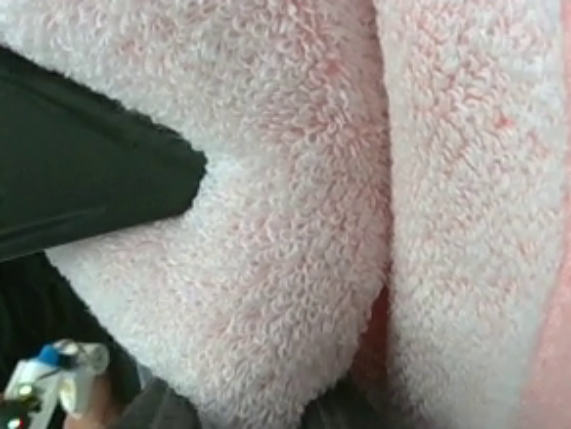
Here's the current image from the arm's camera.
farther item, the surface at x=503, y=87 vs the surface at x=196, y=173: surface at x=196, y=173
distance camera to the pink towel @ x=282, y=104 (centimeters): 10.5
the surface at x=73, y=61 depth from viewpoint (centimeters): 10.7
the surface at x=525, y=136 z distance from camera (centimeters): 8.6
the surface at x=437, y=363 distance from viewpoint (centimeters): 10.7
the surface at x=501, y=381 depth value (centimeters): 9.7
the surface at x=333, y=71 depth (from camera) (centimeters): 10.3
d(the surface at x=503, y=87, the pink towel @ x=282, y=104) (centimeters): 3.0
